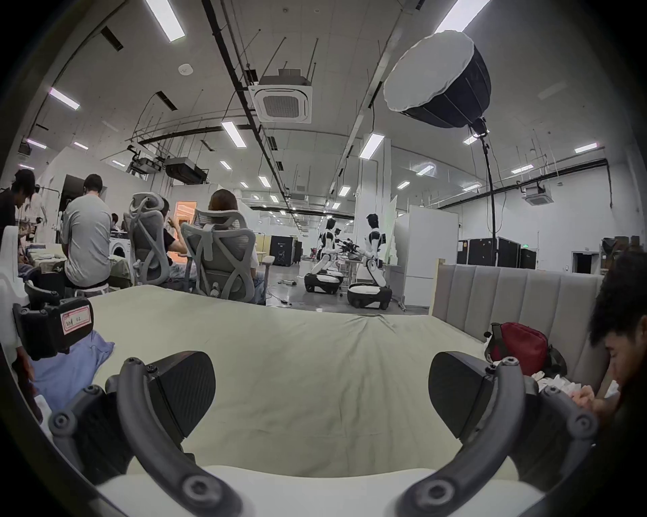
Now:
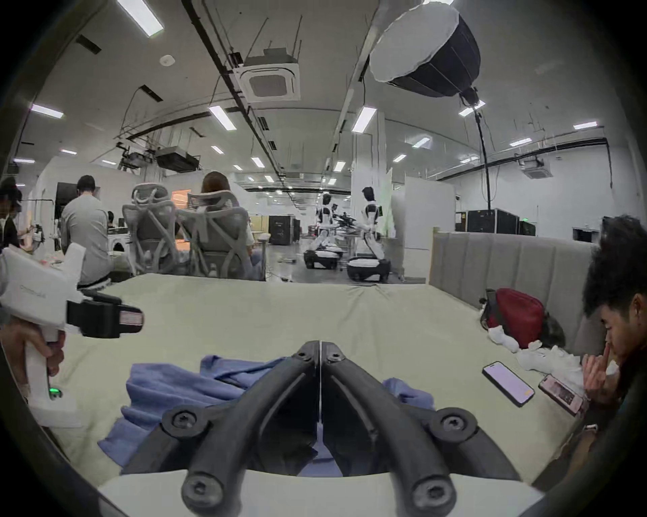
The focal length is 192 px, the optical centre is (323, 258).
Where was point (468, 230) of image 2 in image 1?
[470, 259]
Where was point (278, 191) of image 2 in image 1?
[282, 211]
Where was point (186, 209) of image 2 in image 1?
[192, 225]
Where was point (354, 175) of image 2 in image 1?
[358, 200]
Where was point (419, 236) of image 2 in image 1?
[421, 264]
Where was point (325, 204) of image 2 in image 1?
[328, 228]
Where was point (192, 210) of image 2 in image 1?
[198, 227]
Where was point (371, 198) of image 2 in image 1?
[375, 225]
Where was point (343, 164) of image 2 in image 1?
[348, 188]
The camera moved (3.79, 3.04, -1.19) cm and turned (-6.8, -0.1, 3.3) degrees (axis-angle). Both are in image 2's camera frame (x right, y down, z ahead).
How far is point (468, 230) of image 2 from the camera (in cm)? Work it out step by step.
Same point in image 1: (470, 259)
Lens distortion: too large to triangulate
Estimated depth ≈ 355.3 cm
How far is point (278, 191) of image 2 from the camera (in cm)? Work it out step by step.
Same point in image 1: (282, 211)
Lens distortion: small
Corrected for the turn = (282, 211) rotated by (6.8, 0.1, -3.3) degrees = (277, 189)
Parallax in y = 189 - 191 = -2 px, too small to triangulate
Estimated depth ≈ 767.9 cm
